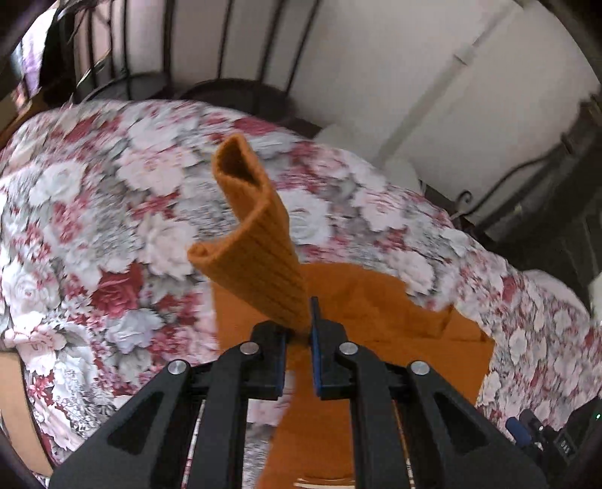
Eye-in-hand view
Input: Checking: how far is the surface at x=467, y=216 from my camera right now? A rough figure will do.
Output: ~0.62 metres
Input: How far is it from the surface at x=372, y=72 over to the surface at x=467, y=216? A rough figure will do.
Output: ~0.55 metres
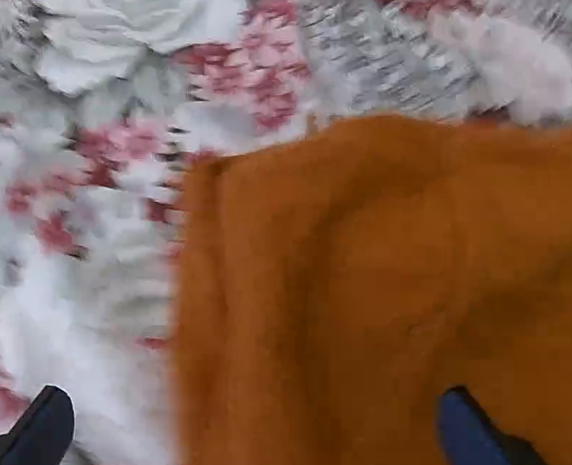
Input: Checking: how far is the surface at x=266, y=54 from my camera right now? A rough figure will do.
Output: ~0.18 metres
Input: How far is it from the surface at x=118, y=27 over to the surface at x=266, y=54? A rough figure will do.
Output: ~0.07 metres
